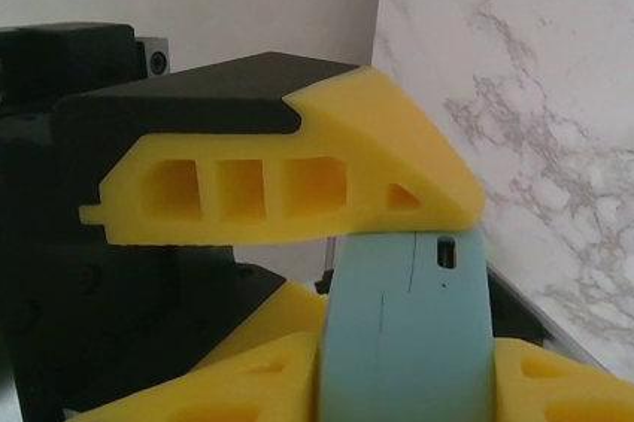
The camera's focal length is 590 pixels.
So how far away from us is the case in this picture?
A. 12.6 centimetres B. 7.9 centimetres C. 5.0 centimetres
B.
